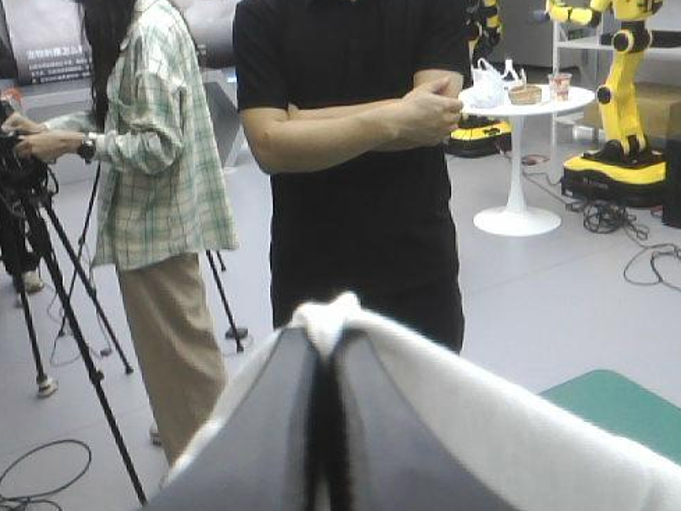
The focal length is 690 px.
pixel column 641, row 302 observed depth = 10.3 feet.
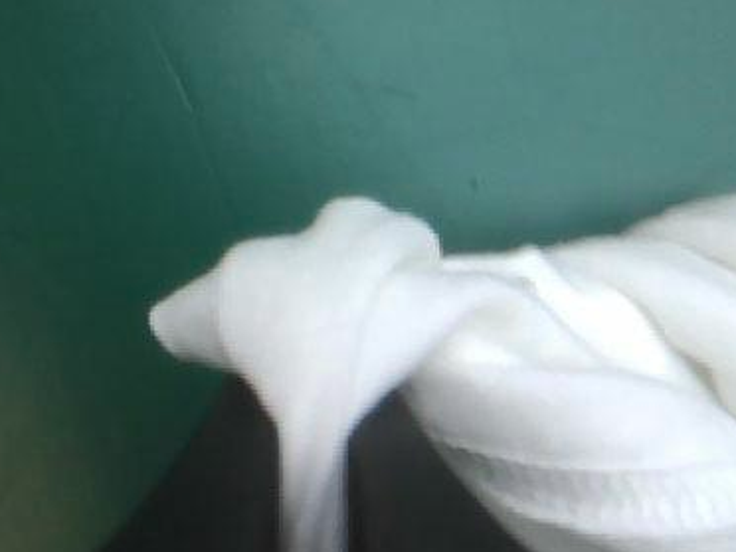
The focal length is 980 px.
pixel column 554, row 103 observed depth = 0.7 feet.
